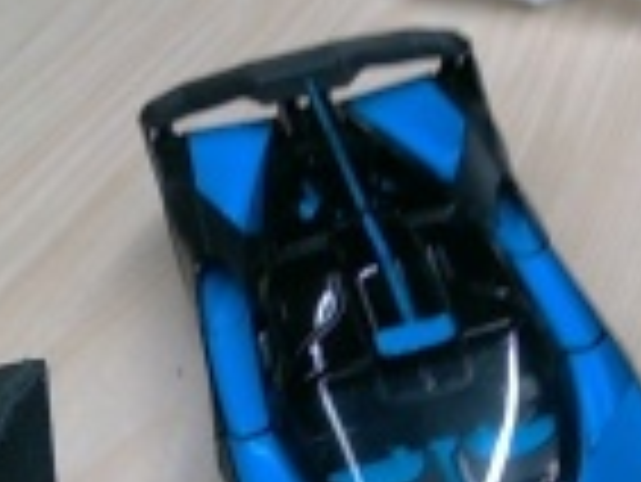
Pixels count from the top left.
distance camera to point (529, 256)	6.6 inches
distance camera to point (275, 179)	7.2 inches
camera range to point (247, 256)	6.7 inches
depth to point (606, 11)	10.7 inches
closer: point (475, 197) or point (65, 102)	point (475, 197)
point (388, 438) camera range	5.5 inches
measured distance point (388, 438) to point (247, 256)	1.8 inches
